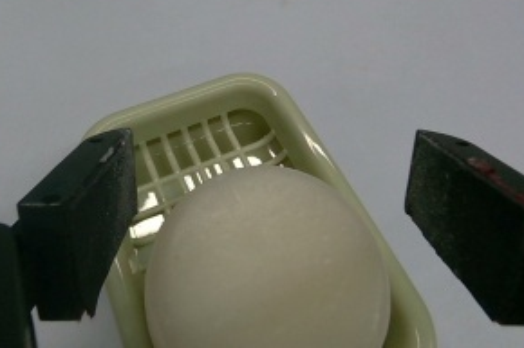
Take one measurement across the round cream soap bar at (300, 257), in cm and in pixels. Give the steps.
True size ≈ 6.1 cm
Edge pixels: (152, 257), (380, 257)
Size in the image = 380 − 152 = 228 px
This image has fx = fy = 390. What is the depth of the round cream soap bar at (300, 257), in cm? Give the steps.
Distance = focal length × true size / size in the image = 390 × 6.1 / 228 = 10.4 cm
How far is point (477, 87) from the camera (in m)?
0.202
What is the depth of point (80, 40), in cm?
20.6
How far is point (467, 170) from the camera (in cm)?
7.8
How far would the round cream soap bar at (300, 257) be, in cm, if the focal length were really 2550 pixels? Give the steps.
Distance = focal length × true size / size in the image = 2550 × 6.1 / 228 = 68.2 cm
